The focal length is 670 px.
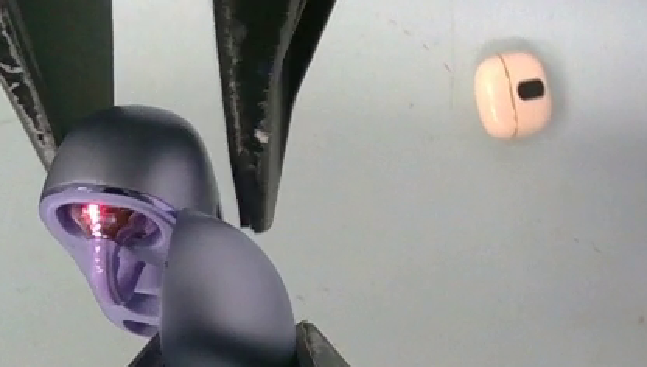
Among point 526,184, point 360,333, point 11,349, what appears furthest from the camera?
point 526,184

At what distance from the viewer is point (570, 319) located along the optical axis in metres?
0.456

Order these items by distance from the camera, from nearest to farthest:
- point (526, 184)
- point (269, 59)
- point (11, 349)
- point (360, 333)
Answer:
point (269, 59) < point (11, 349) < point (360, 333) < point (526, 184)

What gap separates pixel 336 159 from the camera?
1.407 ft

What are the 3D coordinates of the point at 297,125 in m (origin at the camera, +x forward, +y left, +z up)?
(0.425, 0.017, 0.036)

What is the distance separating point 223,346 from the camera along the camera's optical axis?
0.105 meters

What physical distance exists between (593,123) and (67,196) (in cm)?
42.8

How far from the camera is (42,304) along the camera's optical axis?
1.233ft

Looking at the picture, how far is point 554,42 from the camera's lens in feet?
1.556

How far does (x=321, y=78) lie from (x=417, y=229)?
0.372 feet

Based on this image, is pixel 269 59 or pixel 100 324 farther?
pixel 100 324

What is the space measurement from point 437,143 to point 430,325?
11.7 cm

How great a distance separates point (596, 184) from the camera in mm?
471

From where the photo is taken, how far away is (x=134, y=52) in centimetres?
40.6

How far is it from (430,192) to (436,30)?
0.342 feet

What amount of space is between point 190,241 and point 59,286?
307mm

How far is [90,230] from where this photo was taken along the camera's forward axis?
11.3cm

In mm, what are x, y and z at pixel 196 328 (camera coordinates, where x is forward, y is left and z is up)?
(104, 20, -23)

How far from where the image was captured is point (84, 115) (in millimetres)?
131

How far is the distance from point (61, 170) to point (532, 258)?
1.281ft

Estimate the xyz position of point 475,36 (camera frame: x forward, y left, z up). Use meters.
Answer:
(0.461, -0.096, 0.094)

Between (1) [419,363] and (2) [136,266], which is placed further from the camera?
(1) [419,363]

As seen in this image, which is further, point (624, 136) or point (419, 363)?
point (624, 136)
